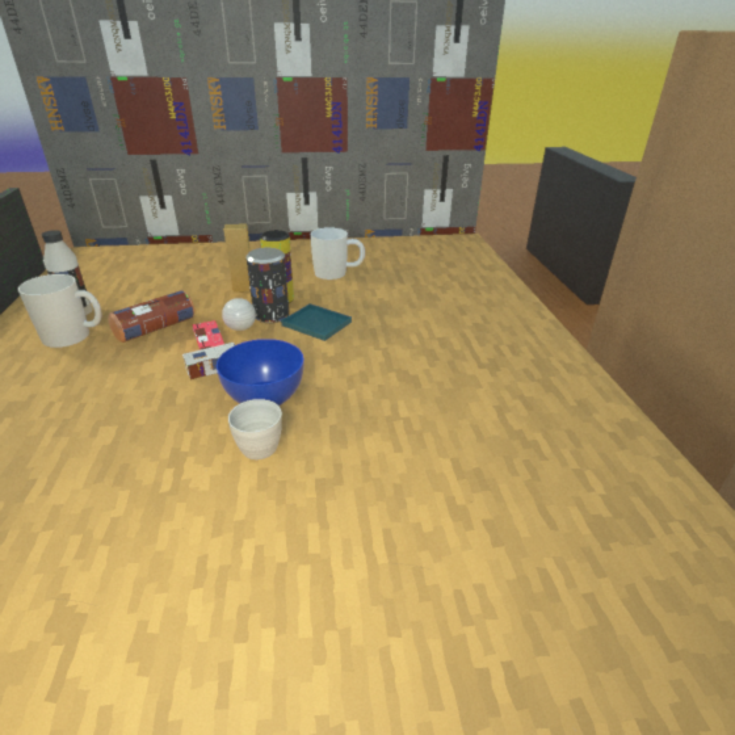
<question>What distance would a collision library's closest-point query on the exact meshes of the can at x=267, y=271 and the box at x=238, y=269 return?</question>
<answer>~0.09 m</answer>
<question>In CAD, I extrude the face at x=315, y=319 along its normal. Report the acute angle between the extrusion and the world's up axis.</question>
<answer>~0 deg</answer>
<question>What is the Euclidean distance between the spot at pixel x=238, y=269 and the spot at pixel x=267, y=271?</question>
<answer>~0.17 m</answer>
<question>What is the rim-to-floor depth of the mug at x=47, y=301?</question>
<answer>~0.09 m</answer>
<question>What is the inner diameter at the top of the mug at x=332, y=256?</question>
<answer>~0.07 m</answer>
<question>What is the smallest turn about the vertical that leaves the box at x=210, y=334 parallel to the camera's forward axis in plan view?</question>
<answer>~24 deg</answer>
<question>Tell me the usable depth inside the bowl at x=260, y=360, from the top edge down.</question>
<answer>~0.06 m</answer>
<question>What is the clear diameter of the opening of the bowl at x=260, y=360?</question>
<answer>~0.12 m</answer>
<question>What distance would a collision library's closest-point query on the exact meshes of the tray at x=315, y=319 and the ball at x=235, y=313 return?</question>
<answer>~0.04 m</answer>
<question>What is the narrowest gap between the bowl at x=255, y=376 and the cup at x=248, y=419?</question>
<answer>~0.02 m</answer>
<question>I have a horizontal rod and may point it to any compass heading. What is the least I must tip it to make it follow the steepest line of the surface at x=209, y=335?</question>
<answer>~0 deg</answer>
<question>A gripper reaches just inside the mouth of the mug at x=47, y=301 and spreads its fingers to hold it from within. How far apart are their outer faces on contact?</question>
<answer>~0.08 m</answer>
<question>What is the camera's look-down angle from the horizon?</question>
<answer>~34 deg</answer>
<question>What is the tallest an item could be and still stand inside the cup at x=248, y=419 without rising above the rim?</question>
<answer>~0.05 m</answer>
